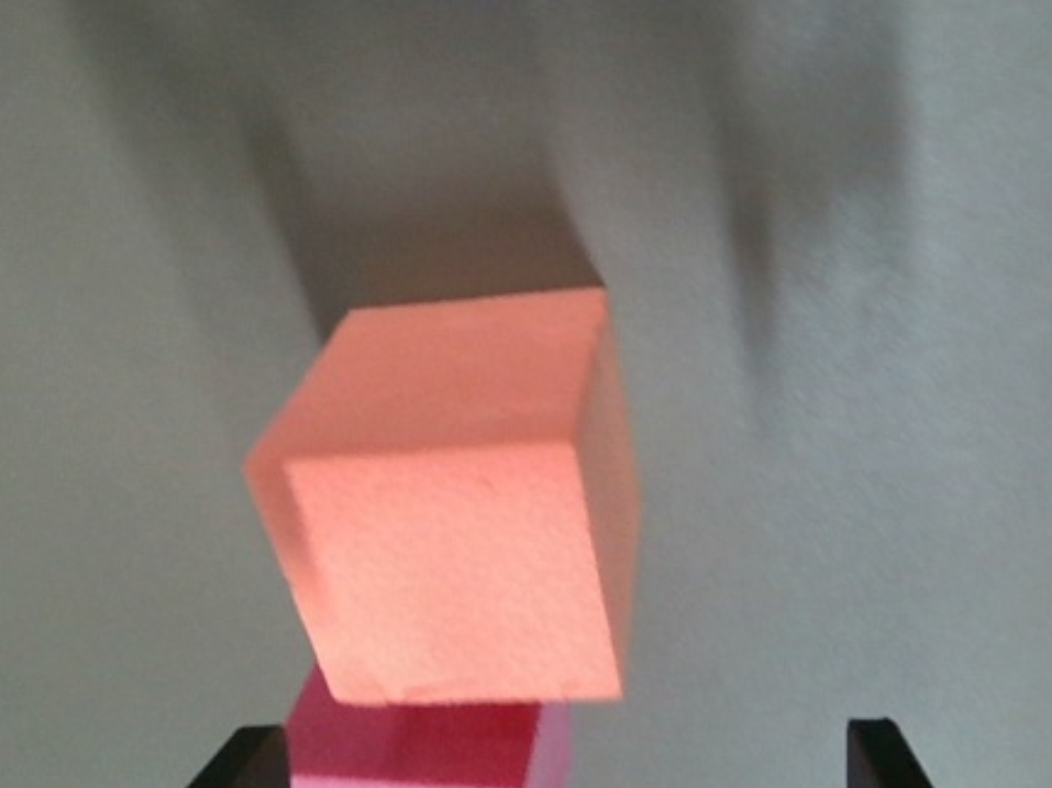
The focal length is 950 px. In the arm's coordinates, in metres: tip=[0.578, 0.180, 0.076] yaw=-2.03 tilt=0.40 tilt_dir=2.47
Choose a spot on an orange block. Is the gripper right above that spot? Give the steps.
Orange block: pixel (445, 484)
Spot straight below the gripper: (582, 665)
Error right in the image ≈ -0.021 m
Error up in the image ≈ 0.041 m
Image right, in the arm's axes = (cos(yaw), sin(yaw)) = (cos(-2.03), sin(-2.03)) = (-0.443, -0.896)
Image up, in the arm's axes = (-sin(yaw), cos(yaw)) = (0.896, -0.443)
Move = error right × image right + error up × image up = -0.021 × (-0.443, -0.896) + 0.041 × (0.896, -0.443) = (0.046, 0.001) m
New position = tip + move = (0.578, 0.180) + (0.046, 0.001) = (0.624, 0.181) m
Length of the move = √(0.046² + 0.001²) = 0.046 m
Lined up (within 0.02 m)? 0.046 ≥ 0.02, so no
